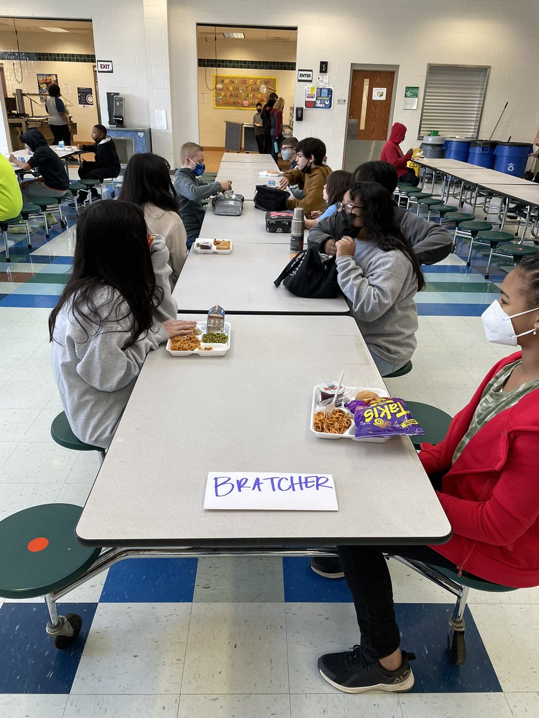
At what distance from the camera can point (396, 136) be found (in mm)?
7703

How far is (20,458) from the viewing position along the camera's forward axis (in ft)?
8.18

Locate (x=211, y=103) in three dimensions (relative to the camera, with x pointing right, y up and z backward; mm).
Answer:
(-1598, 7005, -14648)

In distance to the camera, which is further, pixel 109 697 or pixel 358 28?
pixel 358 28

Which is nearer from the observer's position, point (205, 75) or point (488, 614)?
point (488, 614)

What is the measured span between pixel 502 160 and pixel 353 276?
9399 millimetres

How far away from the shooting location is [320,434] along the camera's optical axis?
1.43 m

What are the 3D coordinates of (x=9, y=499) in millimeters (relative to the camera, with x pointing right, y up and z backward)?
(-1086, -588, -2240)

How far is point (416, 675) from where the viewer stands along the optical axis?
1599 millimetres

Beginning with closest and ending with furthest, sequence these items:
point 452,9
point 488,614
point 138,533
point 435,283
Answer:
point 138,533 < point 488,614 < point 435,283 < point 452,9

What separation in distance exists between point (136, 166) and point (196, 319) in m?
1.34

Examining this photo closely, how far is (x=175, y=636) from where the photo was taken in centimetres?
169

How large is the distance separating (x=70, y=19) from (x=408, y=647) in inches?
470

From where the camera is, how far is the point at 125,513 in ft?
3.85

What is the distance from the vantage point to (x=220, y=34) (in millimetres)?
13430

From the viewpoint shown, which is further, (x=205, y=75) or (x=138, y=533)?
(x=205, y=75)

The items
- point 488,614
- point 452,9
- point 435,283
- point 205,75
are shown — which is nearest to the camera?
point 488,614

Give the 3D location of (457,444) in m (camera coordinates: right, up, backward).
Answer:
(0.56, -0.25, -1.59)

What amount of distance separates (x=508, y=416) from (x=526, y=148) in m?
10.2

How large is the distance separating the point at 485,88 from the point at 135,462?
1222 centimetres

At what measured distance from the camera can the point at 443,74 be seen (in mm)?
10906

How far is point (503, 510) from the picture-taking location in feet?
4.03

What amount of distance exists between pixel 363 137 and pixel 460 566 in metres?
11.3
